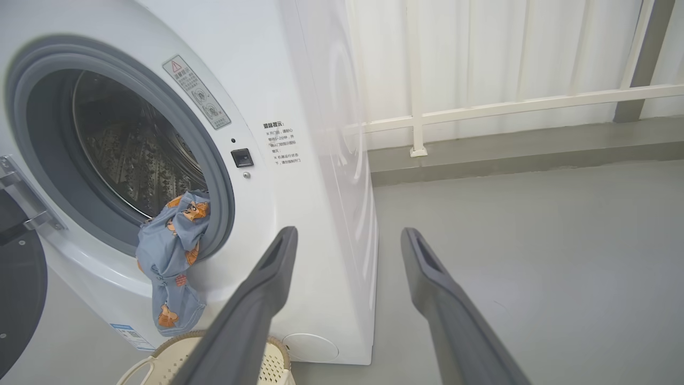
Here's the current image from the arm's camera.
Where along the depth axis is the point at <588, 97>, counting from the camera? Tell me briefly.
That's 99.5 cm.
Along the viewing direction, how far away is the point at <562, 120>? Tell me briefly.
Looks like 113.3 cm.
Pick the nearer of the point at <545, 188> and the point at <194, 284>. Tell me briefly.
The point at <194, 284> is closer.
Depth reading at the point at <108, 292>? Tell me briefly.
Estimated at 49.7 cm.
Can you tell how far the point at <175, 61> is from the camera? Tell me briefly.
26.5 cm.
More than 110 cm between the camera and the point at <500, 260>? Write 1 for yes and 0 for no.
0
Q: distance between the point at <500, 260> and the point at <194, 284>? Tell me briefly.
roughly 72.4 cm
